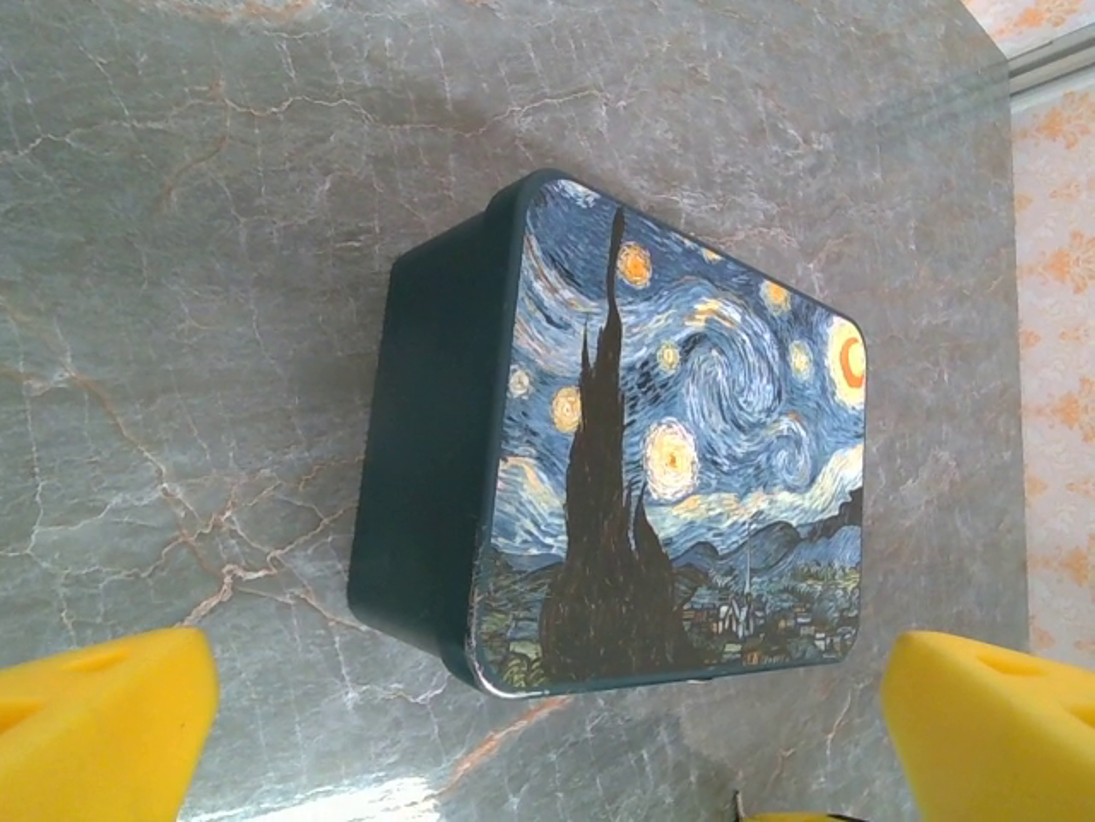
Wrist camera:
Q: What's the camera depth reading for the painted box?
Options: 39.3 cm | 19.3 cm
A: 19.3 cm
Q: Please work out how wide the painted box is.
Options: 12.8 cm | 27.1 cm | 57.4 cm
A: 12.8 cm
